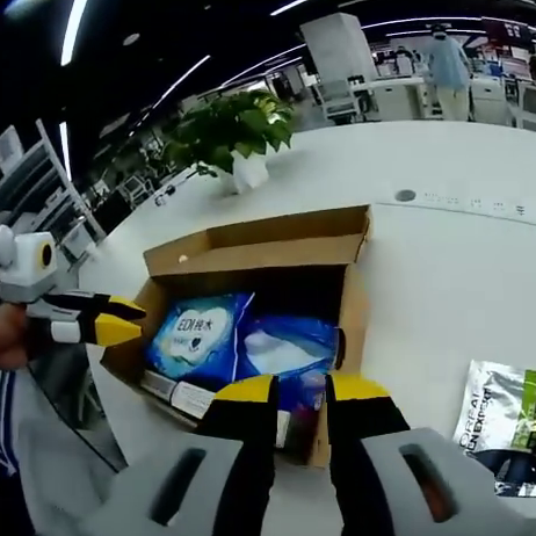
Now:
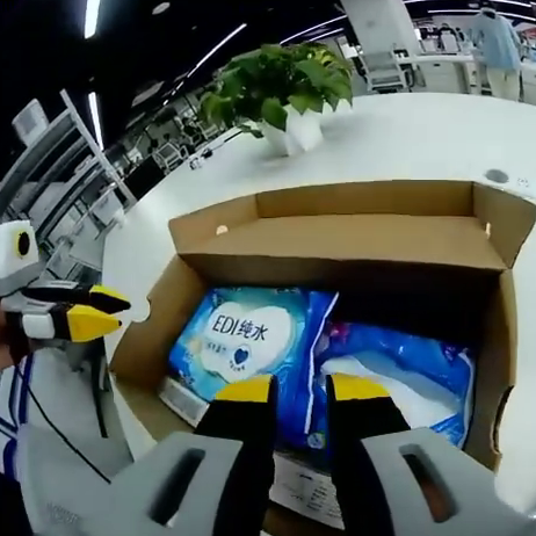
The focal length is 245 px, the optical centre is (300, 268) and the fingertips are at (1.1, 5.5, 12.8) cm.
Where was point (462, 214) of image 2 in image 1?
[359, 231]
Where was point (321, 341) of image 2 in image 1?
[244, 324]
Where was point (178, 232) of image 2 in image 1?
[150, 261]
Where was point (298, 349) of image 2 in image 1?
[230, 331]
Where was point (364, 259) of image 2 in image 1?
[267, 267]
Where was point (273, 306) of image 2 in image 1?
[216, 308]
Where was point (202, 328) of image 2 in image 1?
[170, 330]
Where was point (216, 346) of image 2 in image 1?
[180, 340]
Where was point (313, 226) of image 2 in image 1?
[246, 252]
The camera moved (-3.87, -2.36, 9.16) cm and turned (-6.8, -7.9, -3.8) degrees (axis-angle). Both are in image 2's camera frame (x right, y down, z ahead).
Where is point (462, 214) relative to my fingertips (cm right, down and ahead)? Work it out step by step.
Same point in image 1: (359, 231)
Lens distortion: too large to triangulate
Depth by eye ≈ 21.2 cm
Right of the camera ≈ 17.0 cm
Down from the camera ≈ -5.7 cm
Offset = (right, down, depth) - fingertips = (17.0, -5.7, 21.2) - (1.1, 5.5, 12.8) = (15.9, -11.2, 8.4) cm
Between the fingers? no
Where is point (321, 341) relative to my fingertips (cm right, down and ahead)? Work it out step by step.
Same point in image 1: (244, 324)
Lens distortion: small
Without the rotation = (244, 324) rotated by (6.8, 7.9, 3.8) degrees = (277, 291)
Parallax in y = 291 - 341 = -50 px
Pixels from centre = 291 - 268 = 23 px
Depth = (focal length × move down - pixels from centre × move ahead) / parallax = (245 × (-2.36) - 23 × 9.16) / (-50) = (-578.2 - 210.68) / (-50) = -788.88 / (-50) = 15.8 cm
Right of the camera ≈ 1.4 cm
Down from the camera ≈ 4.9 cm
Offset = (right, down, depth) - fingertips = (1.4, 4.9, 15.8) - (1.1, 5.5, 12.8) = (0.3, -0.6, 3.0) cm
Between the fingers? no
